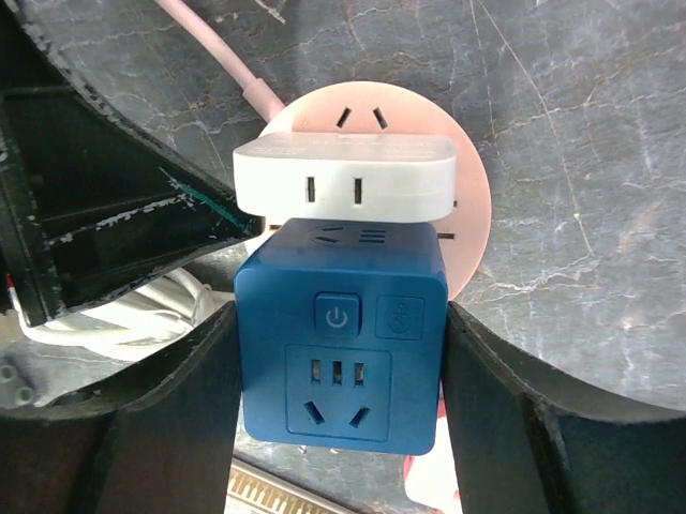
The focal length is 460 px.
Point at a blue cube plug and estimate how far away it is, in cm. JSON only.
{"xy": [339, 286], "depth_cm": 12.4}
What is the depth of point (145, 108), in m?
0.21
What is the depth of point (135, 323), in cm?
20.4
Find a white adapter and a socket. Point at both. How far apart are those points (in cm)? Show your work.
White adapter: at (355, 177), depth ≈ 12.2 cm
Socket: at (352, 107), depth ≈ 17.0 cm
Difference in the image plane ≈ 3.4 cm
Depth difference = 17.0 - 12.2 = 4.8 cm
Total distance = √(difference in the image plane² + depth difference²) = √(3.4² + 4.8²) = 5.9 cm
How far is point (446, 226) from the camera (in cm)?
18.6
